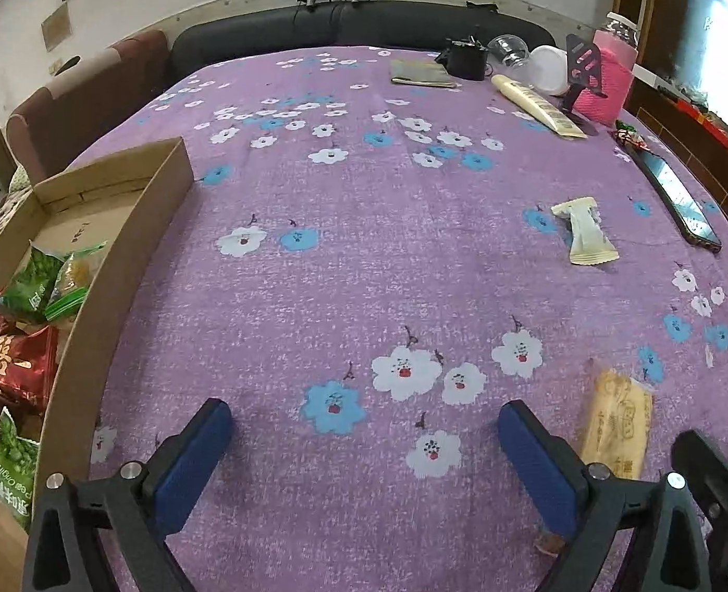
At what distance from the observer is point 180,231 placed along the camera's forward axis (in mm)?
171

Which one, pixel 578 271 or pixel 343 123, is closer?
pixel 578 271

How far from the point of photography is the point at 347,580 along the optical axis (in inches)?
2.90

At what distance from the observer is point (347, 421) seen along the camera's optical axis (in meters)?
0.109

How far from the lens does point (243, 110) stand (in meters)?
0.284

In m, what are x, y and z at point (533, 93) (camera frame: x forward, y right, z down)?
(0.294, 0.206, -0.252)

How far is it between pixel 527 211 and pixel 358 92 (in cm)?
23.6

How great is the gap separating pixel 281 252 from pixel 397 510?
0.128 m

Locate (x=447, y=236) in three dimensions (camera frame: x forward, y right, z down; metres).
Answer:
(0.165, 0.044, -0.032)

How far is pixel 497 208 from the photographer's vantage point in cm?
18.1

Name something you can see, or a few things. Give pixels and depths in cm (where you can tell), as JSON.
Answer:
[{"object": "black phone", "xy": [675, 200]}, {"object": "golden snack bar", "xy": [619, 427], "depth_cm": 9.1}, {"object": "cardboard box", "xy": [126, 241], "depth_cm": 12.7}, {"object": "pale wrapped snack", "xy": [585, 231], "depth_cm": 15.6}]

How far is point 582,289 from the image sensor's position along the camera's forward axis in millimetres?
145

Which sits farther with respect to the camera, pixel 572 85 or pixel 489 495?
pixel 572 85

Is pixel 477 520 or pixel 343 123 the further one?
pixel 343 123

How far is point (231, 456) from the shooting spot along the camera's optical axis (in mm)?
100

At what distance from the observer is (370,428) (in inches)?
4.25

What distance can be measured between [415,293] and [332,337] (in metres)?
0.042

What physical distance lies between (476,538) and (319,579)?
0.181ft
